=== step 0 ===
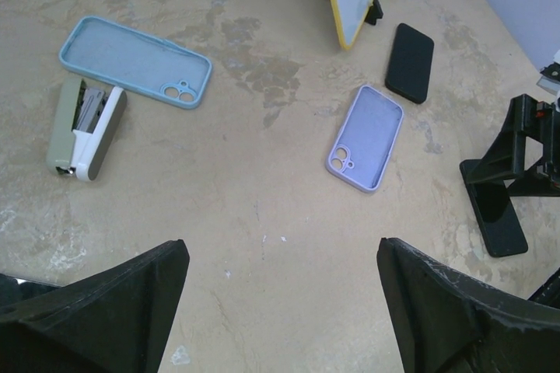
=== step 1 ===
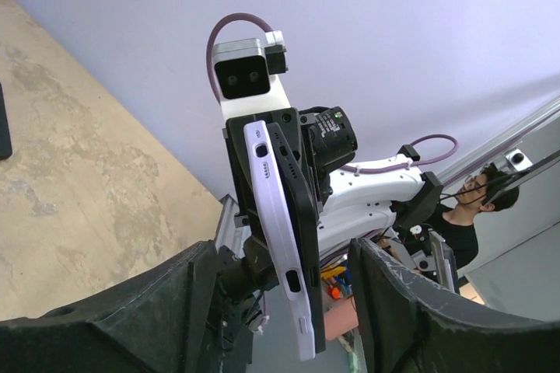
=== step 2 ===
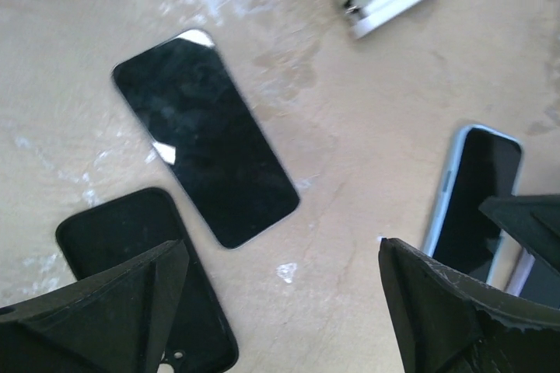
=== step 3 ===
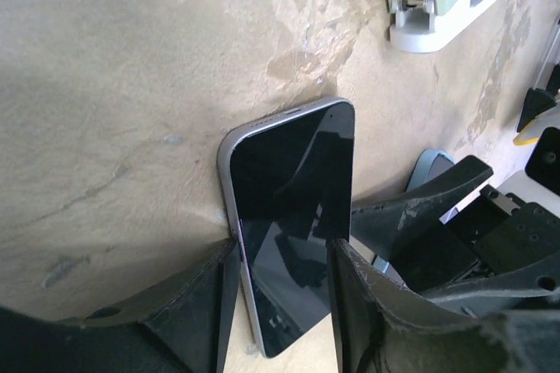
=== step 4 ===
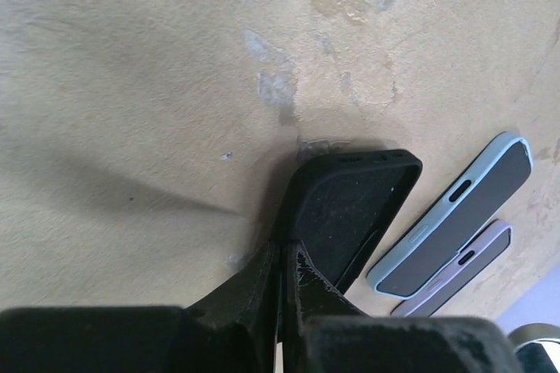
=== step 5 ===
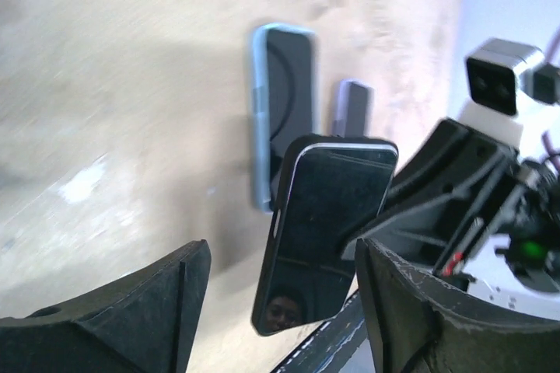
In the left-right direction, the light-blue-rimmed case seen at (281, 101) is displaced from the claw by 8 mm left.
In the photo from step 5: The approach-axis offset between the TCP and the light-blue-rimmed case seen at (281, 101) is 153 mm.
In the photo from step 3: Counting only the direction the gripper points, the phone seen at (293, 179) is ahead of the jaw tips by 21 mm.
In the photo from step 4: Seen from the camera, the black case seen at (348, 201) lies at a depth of 166 mm.
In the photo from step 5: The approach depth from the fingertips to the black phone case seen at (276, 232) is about 30 mm.
